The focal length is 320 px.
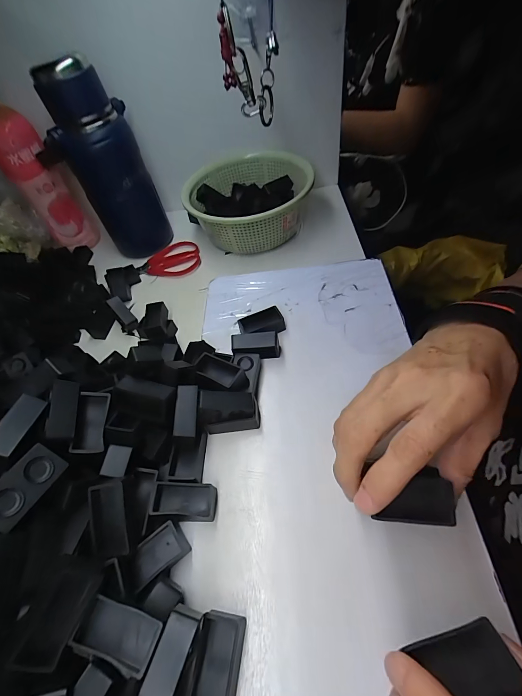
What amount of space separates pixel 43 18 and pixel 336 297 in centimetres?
47.4

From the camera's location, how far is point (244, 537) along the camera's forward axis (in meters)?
0.21

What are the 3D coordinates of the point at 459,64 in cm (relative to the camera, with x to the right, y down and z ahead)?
(38.7, -55.3, 62.3)

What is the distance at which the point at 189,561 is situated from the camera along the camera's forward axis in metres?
0.21

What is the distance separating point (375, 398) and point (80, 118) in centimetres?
43.2

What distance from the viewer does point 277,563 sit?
20.5 cm

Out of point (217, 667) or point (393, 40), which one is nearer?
point (217, 667)

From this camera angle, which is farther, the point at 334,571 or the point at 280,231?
the point at 280,231

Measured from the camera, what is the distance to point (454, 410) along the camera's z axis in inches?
6.04

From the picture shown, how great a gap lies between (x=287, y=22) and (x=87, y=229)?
383mm

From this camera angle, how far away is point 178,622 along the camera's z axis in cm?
16.2

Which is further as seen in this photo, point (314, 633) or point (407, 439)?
point (314, 633)

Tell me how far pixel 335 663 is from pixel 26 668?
154 millimetres

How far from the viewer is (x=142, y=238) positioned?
0.47 m

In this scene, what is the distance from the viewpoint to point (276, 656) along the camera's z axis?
0.18 metres

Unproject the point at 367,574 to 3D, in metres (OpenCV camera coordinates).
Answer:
(0.067, 0.143, 0.202)

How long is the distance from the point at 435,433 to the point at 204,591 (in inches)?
6.74

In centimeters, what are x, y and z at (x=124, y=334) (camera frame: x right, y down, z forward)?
(-16.9, -1.6, 39.5)

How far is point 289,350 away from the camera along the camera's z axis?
30.4 cm

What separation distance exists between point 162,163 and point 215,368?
50.1 centimetres

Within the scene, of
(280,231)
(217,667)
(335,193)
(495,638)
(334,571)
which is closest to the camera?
(495,638)

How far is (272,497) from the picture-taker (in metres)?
0.23

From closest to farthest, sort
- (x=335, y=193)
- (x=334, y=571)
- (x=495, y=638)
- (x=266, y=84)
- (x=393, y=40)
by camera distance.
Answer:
(x=495, y=638) < (x=334, y=571) < (x=266, y=84) < (x=335, y=193) < (x=393, y=40)
